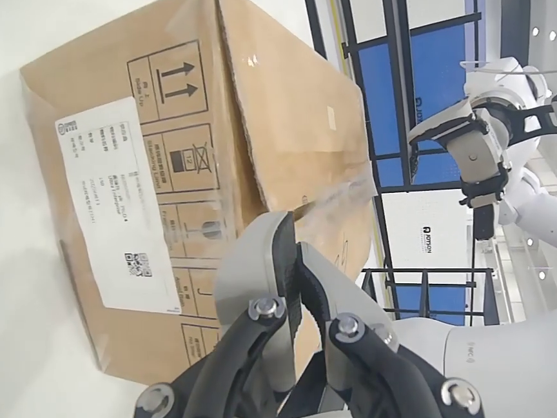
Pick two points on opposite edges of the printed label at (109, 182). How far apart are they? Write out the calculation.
Physical size ≈ 12.8 cm
Opposite edges: (93, 108), (139, 311)
Apparent size = √((139 − 93)² + (311 − 108)²) = 208 px
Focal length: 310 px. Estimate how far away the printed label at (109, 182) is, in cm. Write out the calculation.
Distance = focal length × physical size ÷ apparent size = 310 × 12.8 ÷ 208 = 19.1 cm
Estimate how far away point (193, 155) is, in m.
0.158
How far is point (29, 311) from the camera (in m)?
0.195
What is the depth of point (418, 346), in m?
0.538
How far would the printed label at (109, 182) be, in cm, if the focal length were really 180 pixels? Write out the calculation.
Distance = focal length × physical size ÷ apparent size = 180 × 12.8 ÷ 208 = 11.1 cm
